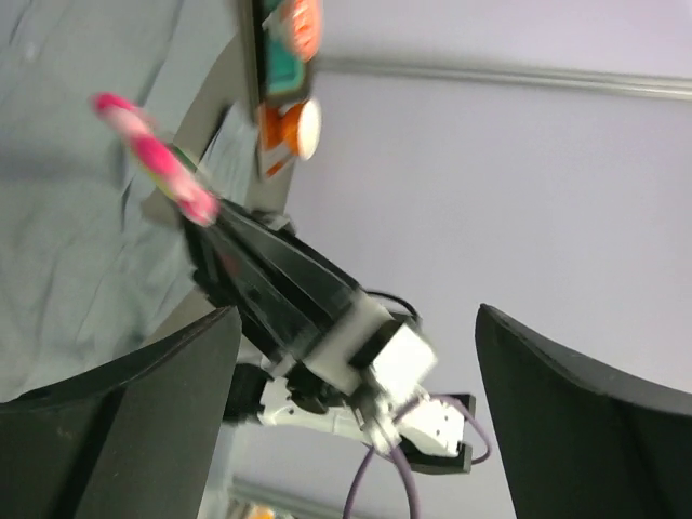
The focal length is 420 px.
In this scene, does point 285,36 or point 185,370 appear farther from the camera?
point 285,36

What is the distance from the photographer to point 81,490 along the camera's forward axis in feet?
0.22

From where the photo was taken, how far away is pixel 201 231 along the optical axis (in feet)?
0.83

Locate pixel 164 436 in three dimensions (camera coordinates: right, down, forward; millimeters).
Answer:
(-41, 39, 93)

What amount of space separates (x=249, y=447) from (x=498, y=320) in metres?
0.92

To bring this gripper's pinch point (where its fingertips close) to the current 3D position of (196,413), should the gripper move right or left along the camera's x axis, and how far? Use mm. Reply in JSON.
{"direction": "left", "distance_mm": 42}

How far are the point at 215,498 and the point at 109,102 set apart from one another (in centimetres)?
87.8

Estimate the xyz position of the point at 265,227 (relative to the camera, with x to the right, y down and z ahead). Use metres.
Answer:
(-0.052, -0.020, 0.256)

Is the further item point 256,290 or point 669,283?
point 669,283

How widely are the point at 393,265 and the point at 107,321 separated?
1.921ft

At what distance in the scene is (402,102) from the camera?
3.335 feet

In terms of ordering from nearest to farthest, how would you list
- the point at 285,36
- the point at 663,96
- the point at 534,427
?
the point at 534,427 → the point at 285,36 → the point at 663,96

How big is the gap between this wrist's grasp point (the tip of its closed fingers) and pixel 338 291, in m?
0.10

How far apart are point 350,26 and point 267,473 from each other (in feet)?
3.24

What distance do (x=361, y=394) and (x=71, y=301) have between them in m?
0.36

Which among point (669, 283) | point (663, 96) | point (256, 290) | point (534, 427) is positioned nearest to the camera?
point (534, 427)

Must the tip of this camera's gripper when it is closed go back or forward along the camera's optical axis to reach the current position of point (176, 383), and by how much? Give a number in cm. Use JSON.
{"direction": "back", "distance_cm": 5.0}

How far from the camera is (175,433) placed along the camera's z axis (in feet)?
0.32

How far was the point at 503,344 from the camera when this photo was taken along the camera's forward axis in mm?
118

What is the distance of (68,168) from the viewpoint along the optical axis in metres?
0.40

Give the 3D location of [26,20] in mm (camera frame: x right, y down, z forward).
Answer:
(-265, -196, 342)

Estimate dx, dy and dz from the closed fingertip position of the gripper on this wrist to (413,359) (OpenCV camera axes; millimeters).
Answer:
(34, 36, 87)

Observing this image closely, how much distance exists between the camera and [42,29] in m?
0.36

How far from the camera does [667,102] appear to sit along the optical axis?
2.971 ft

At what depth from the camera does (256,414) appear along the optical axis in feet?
1.90

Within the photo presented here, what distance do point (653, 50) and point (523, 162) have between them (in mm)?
305

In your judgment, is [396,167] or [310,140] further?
[396,167]
